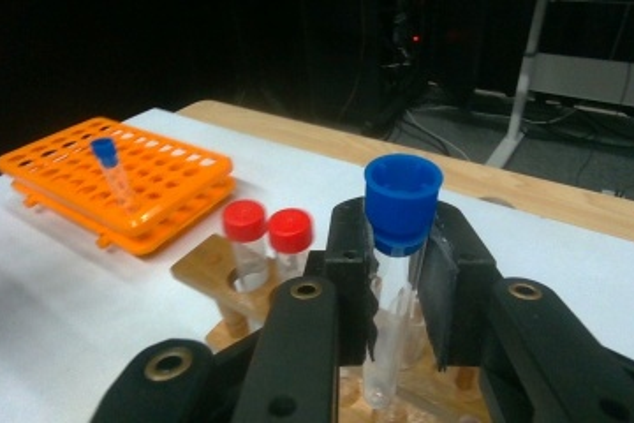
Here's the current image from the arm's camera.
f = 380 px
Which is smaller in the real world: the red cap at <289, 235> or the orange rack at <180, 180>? the red cap
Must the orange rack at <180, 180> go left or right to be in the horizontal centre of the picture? right
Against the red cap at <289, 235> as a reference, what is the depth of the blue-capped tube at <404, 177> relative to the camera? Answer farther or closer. closer
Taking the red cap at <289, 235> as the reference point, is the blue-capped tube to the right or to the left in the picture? right
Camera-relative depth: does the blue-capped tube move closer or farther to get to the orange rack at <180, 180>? farther
